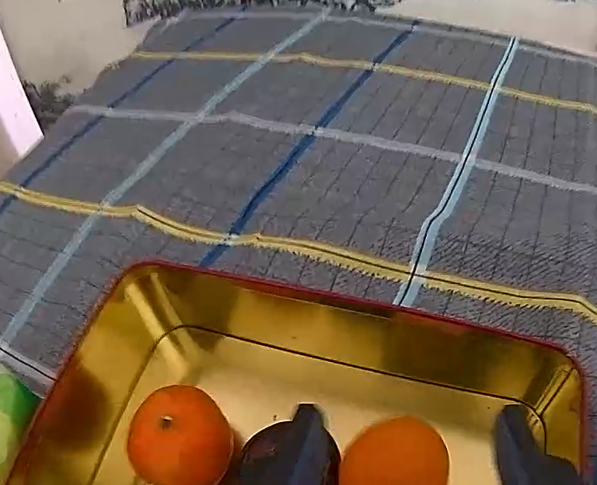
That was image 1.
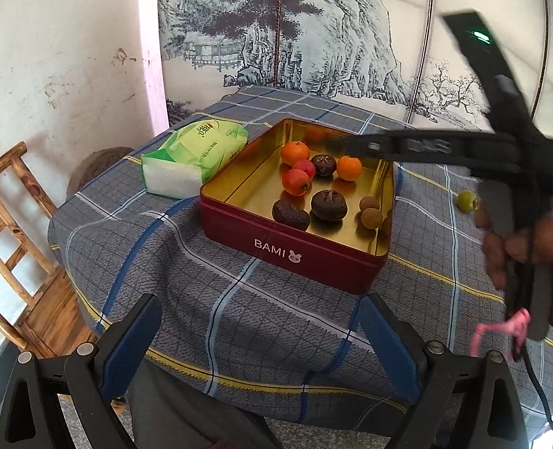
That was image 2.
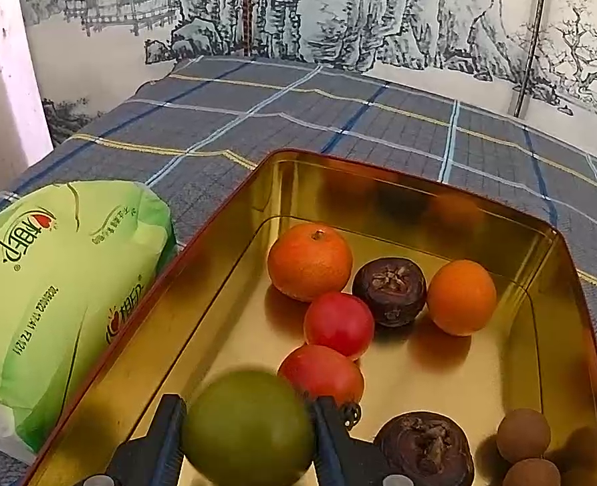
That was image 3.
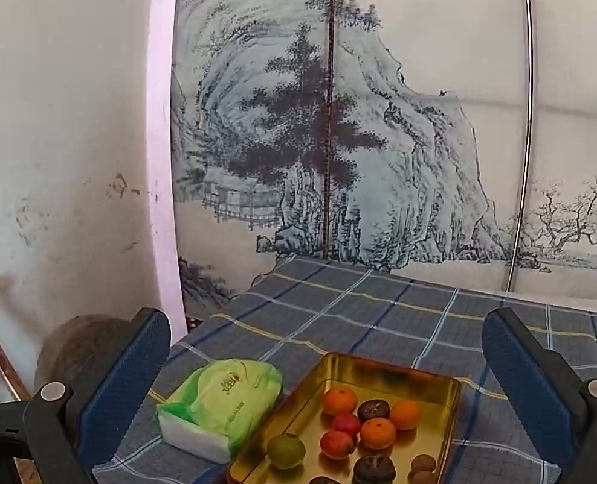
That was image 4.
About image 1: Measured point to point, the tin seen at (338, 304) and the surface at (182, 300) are 70 millimetres apart.
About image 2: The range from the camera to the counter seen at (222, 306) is 188 millimetres.
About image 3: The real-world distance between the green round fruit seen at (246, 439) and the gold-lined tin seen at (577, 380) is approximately 145 millimetres.
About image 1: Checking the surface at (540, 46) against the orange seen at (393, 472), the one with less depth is the orange seen at (393, 472).
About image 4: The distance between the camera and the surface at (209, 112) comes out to 980 millimetres.
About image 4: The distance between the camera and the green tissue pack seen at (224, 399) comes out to 356 millimetres.
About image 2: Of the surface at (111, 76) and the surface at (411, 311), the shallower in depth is the surface at (411, 311).
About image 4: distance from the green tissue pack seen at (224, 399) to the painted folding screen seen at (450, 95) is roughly 782 millimetres
